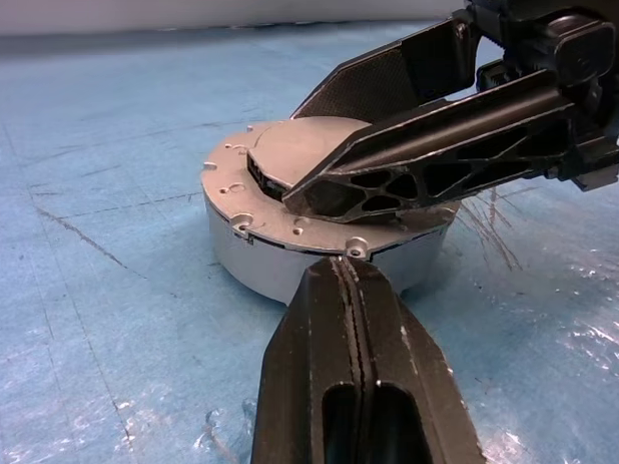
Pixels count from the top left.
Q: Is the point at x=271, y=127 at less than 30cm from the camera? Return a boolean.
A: True
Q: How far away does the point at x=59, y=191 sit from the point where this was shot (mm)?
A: 191mm.
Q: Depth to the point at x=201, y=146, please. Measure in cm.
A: 23.9cm.
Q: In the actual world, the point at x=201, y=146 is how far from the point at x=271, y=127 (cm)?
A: 10.2cm.
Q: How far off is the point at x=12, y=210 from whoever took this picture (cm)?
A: 17.6cm.
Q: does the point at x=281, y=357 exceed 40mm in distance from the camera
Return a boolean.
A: True
